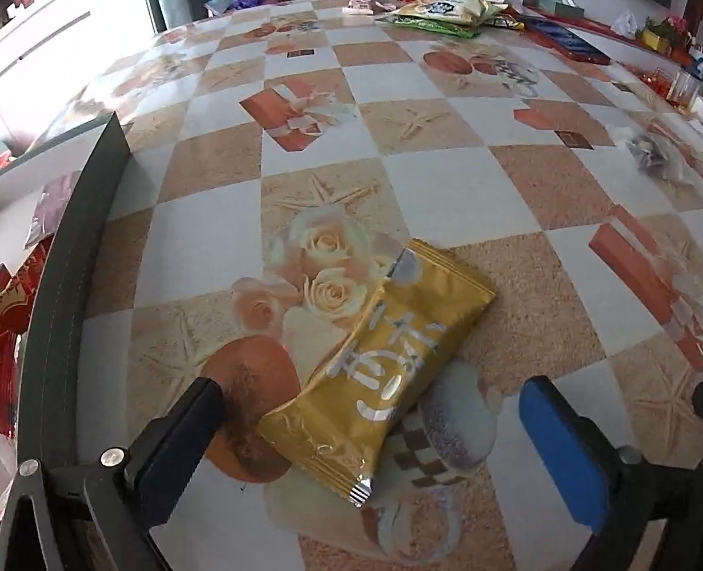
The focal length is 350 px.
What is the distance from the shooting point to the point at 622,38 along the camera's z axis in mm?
1442

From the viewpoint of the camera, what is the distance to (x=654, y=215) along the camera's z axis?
0.15 meters

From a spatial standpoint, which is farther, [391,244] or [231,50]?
[231,50]

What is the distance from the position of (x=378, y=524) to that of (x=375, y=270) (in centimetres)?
9.4

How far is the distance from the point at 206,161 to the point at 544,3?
2468 mm

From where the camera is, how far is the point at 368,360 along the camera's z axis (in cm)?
10.5

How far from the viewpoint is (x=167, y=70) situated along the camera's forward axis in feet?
0.98

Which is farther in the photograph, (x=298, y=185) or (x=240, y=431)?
(x=298, y=185)

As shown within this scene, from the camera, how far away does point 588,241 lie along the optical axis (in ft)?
0.47

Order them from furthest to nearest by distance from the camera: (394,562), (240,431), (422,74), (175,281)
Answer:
(422,74) → (175,281) → (240,431) → (394,562)

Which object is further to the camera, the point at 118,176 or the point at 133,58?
the point at 133,58

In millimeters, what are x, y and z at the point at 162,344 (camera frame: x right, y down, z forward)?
(-77, 24, 126)

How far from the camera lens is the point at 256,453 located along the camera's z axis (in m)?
0.10

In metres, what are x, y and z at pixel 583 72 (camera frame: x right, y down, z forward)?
(0.254, -0.237, 0.271)

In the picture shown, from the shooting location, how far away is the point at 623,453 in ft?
0.19

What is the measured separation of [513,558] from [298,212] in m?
0.16

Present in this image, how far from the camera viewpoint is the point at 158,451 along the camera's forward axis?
0.07 m

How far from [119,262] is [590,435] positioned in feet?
0.67

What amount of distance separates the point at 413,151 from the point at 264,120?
4.00 inches

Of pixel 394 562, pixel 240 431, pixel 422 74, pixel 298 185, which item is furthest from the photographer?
pixel 422 74

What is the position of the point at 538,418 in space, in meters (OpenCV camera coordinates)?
(0.056, 0.041, 0.091)

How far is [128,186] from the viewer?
18.5cm

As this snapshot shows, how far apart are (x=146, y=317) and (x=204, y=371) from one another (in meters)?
0.04
